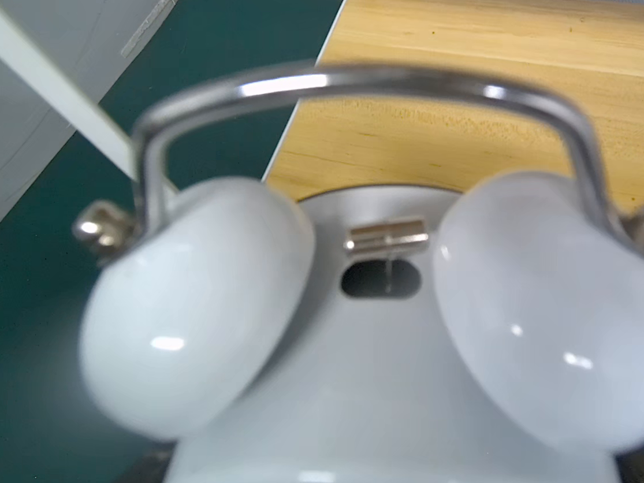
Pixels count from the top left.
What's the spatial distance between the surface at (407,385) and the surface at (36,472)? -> ~0.375 m
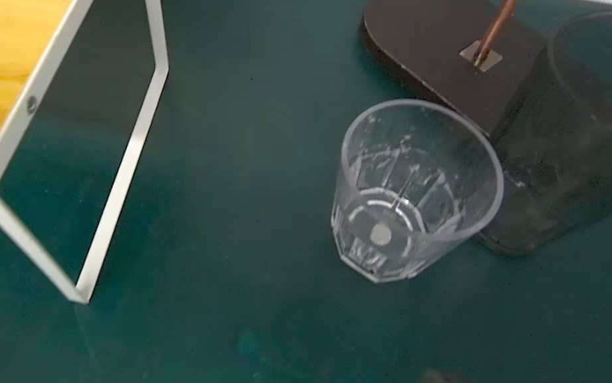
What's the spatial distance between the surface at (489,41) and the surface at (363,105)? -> ~0.104 m
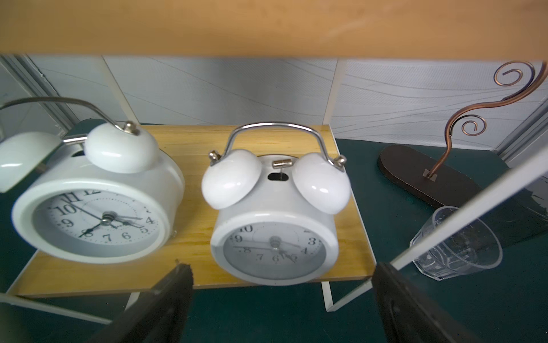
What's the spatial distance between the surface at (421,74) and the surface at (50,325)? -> ~0.752 m
